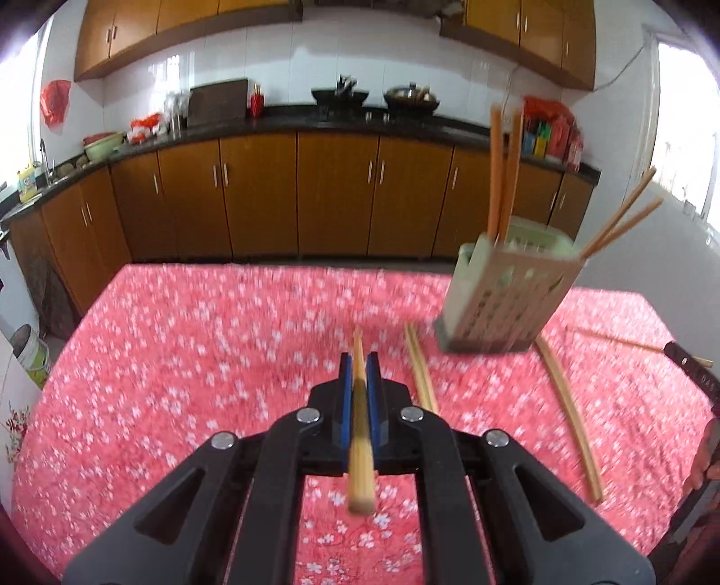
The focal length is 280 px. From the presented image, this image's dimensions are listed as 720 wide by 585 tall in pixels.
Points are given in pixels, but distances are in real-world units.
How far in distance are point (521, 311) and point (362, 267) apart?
4.173 feet

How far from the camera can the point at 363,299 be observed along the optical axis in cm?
35.0

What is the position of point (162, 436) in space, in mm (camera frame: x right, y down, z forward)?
(-176, 128, 176)

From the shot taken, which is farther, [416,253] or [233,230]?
[416,253]

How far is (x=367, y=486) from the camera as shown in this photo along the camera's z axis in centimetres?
5.8

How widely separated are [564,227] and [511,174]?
6.172 ft

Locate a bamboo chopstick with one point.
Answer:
(360,432)

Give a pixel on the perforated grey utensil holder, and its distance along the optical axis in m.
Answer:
[504,297], 0.238 m

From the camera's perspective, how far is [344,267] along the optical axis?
1.499 meters

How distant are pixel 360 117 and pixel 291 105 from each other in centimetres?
51.5

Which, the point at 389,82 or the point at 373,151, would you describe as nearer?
the point at 373,151

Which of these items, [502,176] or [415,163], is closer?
[502,176]

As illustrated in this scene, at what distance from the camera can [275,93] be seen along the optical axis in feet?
4.333

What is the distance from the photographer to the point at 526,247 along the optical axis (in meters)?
0.260

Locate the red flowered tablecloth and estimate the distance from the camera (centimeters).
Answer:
(180,360), 24.5 centimeters

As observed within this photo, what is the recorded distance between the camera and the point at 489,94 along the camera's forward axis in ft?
4.551

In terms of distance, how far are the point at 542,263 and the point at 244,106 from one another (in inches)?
70.34

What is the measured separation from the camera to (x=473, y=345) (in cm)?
28.4

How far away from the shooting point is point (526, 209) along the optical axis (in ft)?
4.524

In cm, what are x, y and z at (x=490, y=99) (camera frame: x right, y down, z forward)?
(91.7, -135.7, 141.2)
